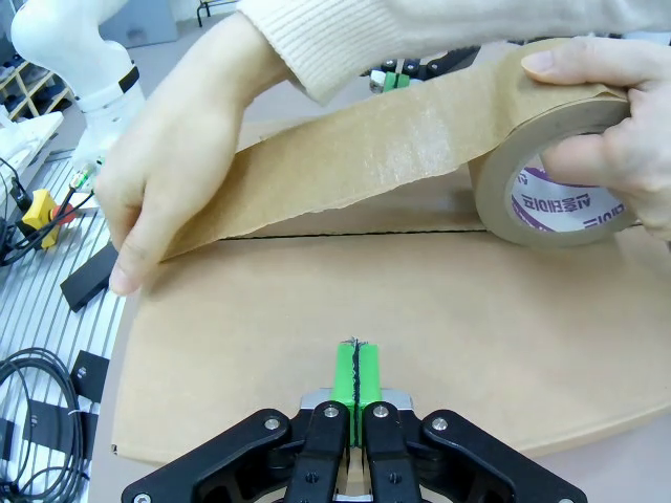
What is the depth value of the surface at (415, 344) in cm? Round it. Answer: 16
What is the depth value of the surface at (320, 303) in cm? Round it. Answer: 18
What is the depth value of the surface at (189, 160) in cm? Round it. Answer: 17
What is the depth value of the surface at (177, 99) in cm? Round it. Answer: 16
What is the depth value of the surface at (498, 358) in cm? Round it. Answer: 16
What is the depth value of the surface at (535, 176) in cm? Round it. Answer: 22
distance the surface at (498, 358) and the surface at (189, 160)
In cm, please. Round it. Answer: 17
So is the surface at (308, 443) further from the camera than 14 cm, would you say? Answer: No.
